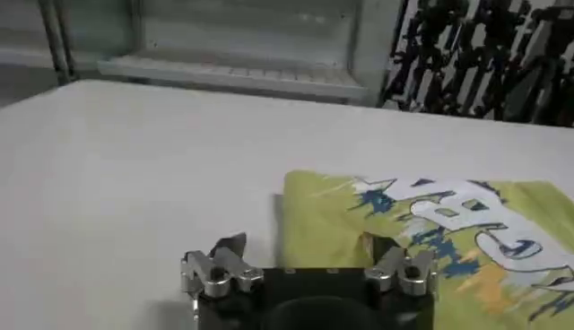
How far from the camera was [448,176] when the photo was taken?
14.49 inches

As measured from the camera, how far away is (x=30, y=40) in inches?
34.16

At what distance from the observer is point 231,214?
0.255m

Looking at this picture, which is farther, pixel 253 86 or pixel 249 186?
pixel 253 86

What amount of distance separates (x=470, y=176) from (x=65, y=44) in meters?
1.042

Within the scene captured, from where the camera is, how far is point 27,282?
177 millimetres

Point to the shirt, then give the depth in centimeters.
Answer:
[430, 224], 26.1 centimeters

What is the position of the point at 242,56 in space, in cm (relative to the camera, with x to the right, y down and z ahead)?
(-19.2, -47.3, 125.0)

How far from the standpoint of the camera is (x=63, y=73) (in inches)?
33.78

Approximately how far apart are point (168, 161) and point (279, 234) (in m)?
0.160

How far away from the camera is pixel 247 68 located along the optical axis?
43.78 inches

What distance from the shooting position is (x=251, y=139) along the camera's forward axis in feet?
1.315

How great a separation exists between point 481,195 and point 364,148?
156 millimetres

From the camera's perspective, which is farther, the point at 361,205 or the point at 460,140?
the point at 460,140

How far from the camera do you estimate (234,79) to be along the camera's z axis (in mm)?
980

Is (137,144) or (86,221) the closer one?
(86,221)

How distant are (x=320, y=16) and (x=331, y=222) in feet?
3.977

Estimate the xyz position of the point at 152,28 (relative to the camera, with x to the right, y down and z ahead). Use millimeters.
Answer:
(-571, -590, 1234)
